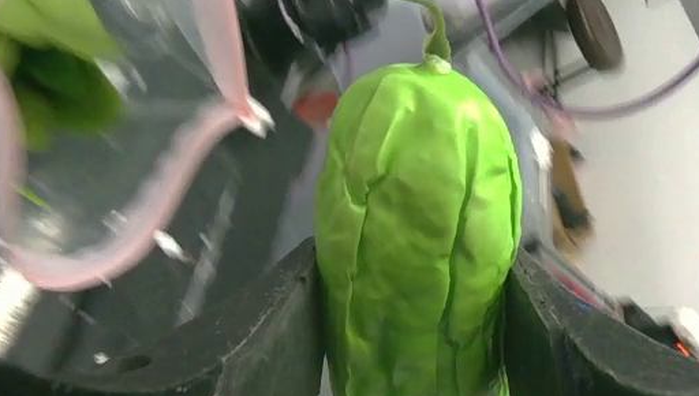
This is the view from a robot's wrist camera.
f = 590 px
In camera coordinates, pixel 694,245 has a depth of 2.16 meters.
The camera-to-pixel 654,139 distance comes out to 2.42 meters.
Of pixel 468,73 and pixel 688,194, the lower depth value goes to pixel 468,73.
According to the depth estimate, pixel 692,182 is 2.25 meters from the camera.
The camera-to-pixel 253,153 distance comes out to 0.53 meters.
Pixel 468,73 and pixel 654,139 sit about 1.93 meters from each other.
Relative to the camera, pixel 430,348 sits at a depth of 0.12 meters.
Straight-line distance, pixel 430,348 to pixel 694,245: 2.44 meters.
